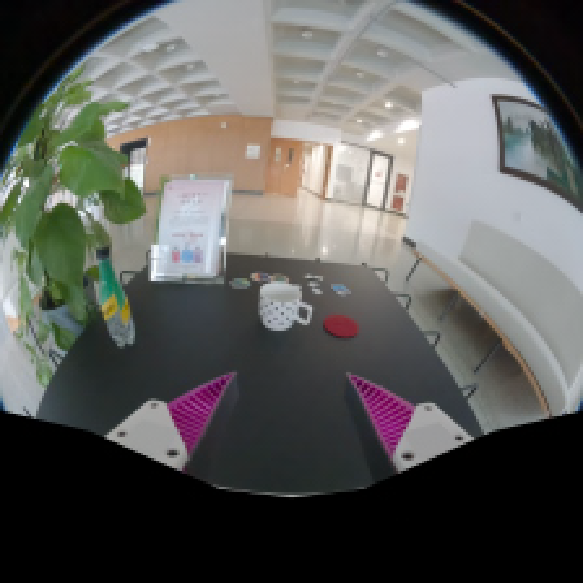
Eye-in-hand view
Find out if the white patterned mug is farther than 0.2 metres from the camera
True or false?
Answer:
true
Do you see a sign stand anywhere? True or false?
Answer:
true
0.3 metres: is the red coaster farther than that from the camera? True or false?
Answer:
true
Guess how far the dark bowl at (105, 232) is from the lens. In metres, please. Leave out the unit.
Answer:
not found
